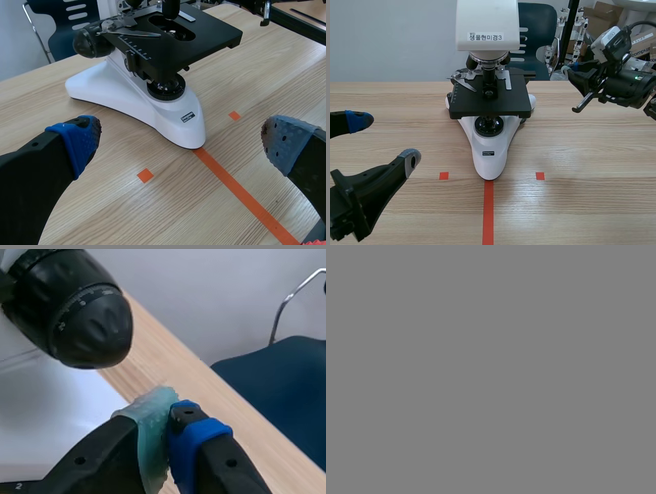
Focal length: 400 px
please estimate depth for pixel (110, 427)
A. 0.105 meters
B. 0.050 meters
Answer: A.
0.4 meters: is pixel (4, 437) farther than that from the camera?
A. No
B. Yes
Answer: A.
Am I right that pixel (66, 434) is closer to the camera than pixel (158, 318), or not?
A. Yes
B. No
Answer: A.
